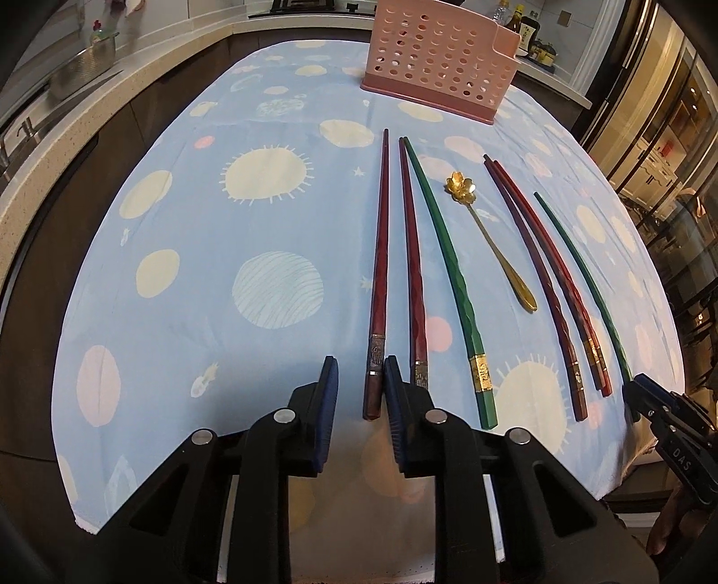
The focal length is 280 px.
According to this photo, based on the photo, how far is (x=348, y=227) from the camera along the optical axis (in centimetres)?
16.7

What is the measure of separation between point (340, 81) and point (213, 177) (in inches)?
9.46

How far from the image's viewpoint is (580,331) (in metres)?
0.153

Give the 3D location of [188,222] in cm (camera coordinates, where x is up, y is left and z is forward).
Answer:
(4.6, 11.4, 15.5)

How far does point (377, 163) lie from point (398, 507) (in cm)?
22.5

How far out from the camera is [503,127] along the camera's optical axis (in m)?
0.295

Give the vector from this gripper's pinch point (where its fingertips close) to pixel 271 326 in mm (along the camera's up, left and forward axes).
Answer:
(17, 43, 1)

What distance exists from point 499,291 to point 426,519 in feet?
0.455

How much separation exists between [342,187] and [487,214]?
4.44 inches

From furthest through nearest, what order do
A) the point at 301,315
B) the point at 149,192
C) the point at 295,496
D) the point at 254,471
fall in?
the point at 149,192 → the point at 301,315 → the point at 295,496 → the point at 254,471

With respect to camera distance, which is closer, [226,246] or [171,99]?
[226,246]

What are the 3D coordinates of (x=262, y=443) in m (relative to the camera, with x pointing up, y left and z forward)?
(-0.039, 0.025, 0.061)

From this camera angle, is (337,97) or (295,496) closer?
(295,496)

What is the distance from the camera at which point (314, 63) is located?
1.073 feet

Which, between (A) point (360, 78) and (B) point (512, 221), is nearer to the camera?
(B) point (512, 221)

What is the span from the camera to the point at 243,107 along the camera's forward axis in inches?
9.20

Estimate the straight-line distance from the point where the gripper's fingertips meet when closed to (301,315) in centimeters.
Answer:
3.7

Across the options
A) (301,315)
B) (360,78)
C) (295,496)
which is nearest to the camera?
(295,496)

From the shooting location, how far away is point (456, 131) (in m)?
0.255

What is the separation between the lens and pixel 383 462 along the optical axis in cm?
10.7

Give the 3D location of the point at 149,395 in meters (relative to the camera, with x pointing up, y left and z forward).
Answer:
(-0.053, 0.107, 0.103)

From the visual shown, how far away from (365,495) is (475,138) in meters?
0.331

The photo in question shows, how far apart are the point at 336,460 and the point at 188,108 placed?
15.06 inches

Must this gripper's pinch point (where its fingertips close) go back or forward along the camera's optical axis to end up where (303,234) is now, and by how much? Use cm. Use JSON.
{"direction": "forward", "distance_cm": 3.0}

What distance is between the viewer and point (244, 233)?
155mm

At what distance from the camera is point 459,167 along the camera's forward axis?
8.61 inches

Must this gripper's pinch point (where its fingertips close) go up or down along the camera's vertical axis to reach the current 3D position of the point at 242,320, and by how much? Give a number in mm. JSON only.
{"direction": "up", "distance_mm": 20}
